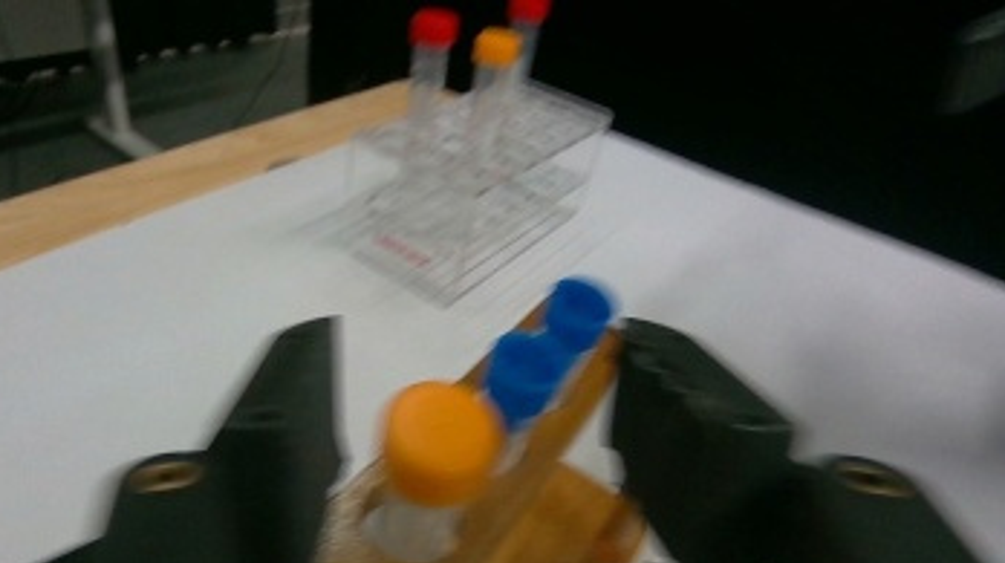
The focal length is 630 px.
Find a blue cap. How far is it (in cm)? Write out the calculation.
Location: (527, 368)
Endpoints: (502, 413), (541, 336)
Size in the image = sqrt((541 - 502)**2 + (413 - 336)**2) = 86 px
Actual size ~ 1.9 cm
Depth = focal length * actual size / size in the image = 630 * 1.9 / 86 = 13.9 cm
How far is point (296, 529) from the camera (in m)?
0.078
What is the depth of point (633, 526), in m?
0.186
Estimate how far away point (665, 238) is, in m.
0.437
